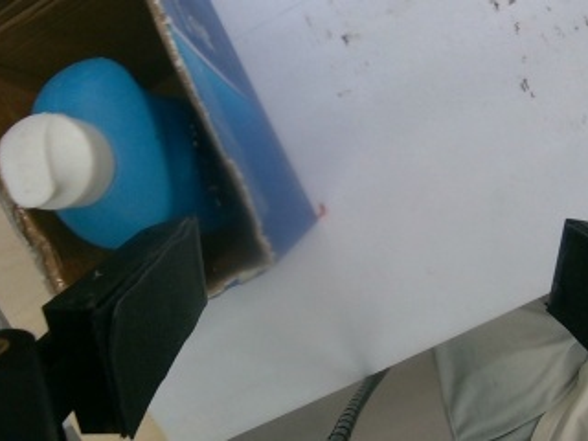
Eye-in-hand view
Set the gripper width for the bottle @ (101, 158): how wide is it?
0.069 m or so.
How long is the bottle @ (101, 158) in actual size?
Around 0.098 m, longest side.
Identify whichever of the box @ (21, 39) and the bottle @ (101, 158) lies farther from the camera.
The box is farther.
